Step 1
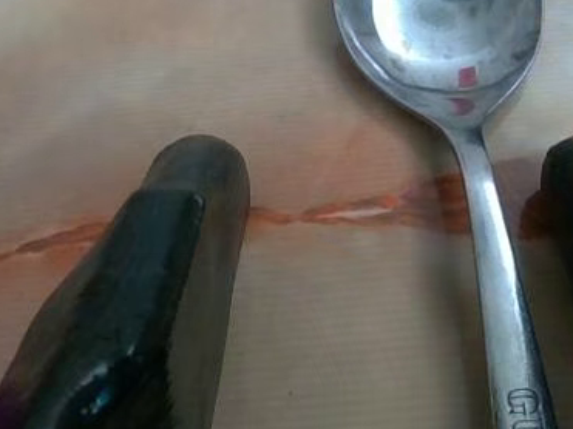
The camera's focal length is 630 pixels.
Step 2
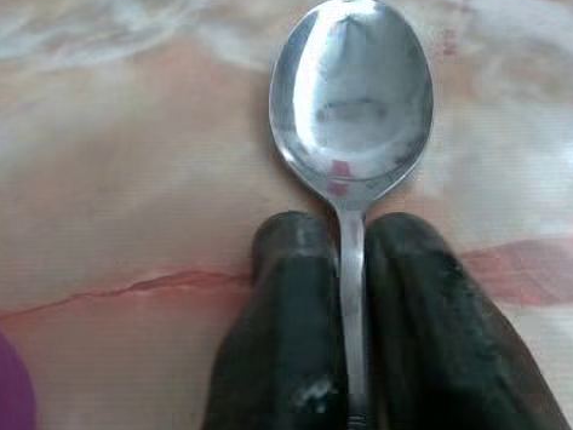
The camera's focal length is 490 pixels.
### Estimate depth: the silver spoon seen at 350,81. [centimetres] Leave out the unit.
13.0

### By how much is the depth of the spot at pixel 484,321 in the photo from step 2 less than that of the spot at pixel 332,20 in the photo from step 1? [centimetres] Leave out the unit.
5.2

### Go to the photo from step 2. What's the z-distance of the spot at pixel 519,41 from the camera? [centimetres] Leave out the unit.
14.1

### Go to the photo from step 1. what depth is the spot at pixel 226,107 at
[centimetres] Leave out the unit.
11.6

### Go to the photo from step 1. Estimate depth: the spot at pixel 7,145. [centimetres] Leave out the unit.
11.8

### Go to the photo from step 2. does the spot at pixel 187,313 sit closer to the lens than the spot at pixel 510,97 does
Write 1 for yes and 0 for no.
1

